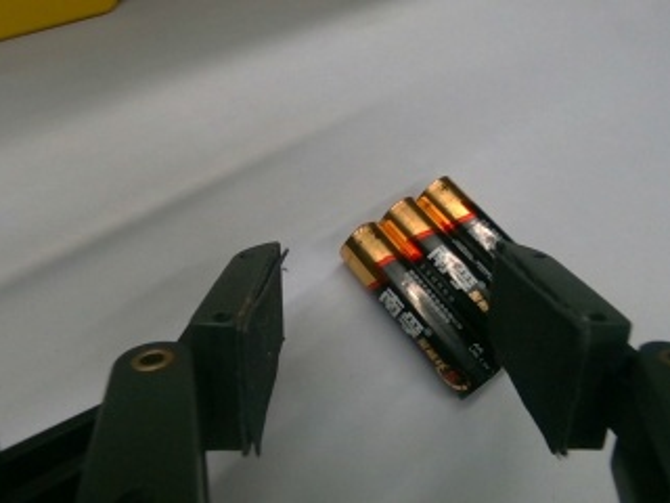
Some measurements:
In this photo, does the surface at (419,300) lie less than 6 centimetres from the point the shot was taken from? no
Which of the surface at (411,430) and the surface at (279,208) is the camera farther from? the surface at (279,208)
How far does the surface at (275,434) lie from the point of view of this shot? 10.5 centimetres
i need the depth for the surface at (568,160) 16.0 centimetres
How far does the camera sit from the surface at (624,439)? 6.4 centimetres
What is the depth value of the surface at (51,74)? 15.6 centimetres
